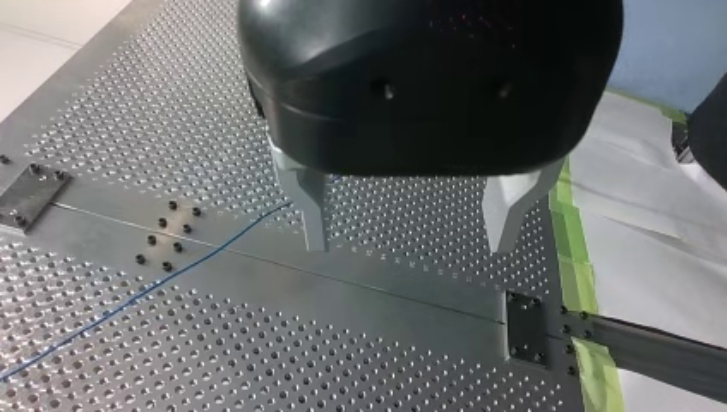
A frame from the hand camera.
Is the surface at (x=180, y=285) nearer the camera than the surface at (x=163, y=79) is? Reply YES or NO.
YES.
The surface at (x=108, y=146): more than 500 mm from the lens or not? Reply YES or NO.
YES.
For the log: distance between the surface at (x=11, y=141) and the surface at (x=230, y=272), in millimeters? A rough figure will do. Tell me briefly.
Best guess: 342 mm.
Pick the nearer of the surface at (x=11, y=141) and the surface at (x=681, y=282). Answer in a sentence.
It's the surface at (x=11, y=141).
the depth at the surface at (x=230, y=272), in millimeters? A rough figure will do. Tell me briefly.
Roughly 618 mm from the viewpoint.
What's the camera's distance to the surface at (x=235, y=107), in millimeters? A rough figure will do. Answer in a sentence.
It's about 822 mm away.
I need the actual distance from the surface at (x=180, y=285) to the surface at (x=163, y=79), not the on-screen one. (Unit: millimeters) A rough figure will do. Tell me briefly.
393 mm
